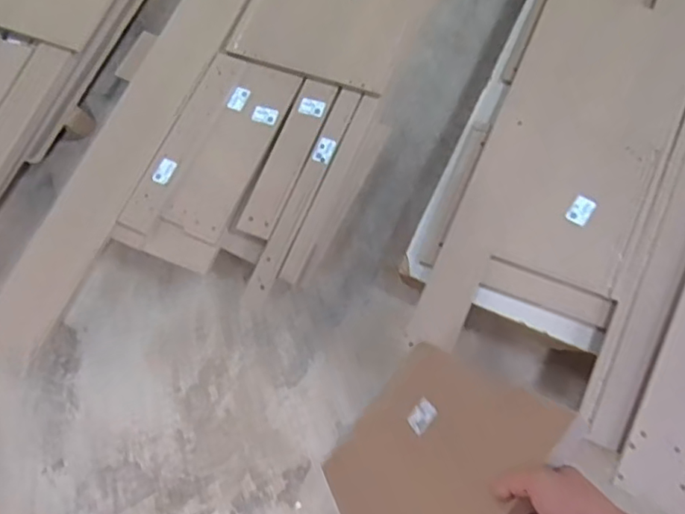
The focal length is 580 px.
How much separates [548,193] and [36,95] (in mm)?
1284

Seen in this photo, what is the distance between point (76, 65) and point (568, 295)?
1.349 metres

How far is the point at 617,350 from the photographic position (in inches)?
45.05

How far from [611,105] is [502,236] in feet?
1.358

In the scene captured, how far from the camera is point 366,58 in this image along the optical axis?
4.660 feet

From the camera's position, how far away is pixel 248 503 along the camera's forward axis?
131.1 cm

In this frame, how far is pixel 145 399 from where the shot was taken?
141.4 centimetres

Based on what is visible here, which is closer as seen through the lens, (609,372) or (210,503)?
(609,372)

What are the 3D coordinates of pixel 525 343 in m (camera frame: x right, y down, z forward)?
(0.421, 0.199, 1.331)

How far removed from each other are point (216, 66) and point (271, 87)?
149mm

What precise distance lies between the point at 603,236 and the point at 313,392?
73.0 cm

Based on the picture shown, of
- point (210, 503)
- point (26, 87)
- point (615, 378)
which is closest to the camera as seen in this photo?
point (615, 378)

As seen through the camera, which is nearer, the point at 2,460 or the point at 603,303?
the point at 603,303

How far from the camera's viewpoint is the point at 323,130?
1379 millimetres

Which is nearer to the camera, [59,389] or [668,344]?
[668,344]

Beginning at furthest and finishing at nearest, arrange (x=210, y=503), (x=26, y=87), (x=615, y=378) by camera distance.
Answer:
1. (x=26, y=87)
2. (x=210, y=503)
3. (x=615, y=378)

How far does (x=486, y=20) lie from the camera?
64.82 inches

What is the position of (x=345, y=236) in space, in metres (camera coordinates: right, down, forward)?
(0.008, -0.049, 1.410)

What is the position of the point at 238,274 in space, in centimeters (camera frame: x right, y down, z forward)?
(-26.1, 4.3, 145.6)

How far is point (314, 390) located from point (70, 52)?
107.7 centimetres

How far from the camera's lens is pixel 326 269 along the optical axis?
1.414m

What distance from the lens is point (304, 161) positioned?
1.367m

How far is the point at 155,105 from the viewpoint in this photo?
1408 mm
